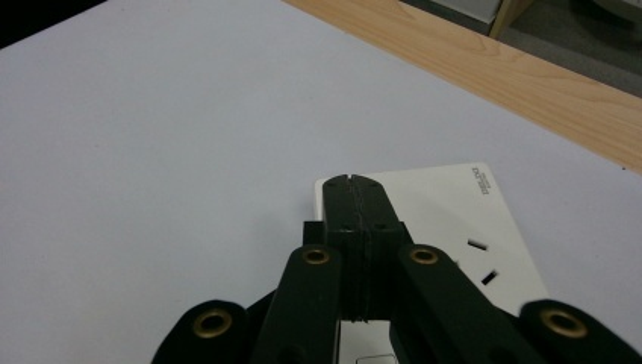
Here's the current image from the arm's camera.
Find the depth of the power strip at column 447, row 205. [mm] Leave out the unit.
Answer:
146
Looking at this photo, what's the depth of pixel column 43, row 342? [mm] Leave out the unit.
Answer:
145
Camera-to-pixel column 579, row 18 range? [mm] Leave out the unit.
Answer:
1298
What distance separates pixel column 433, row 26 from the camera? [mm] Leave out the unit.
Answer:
297
